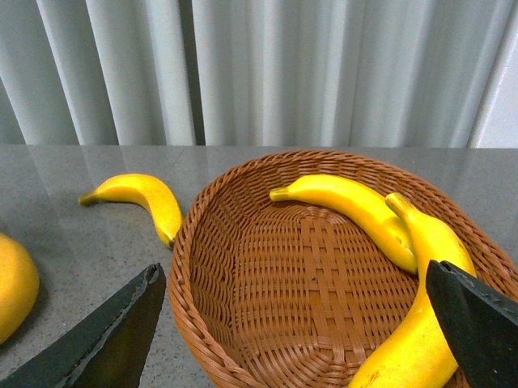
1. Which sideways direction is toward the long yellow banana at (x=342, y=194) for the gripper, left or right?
right
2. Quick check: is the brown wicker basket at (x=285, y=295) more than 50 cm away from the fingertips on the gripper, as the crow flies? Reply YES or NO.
NO
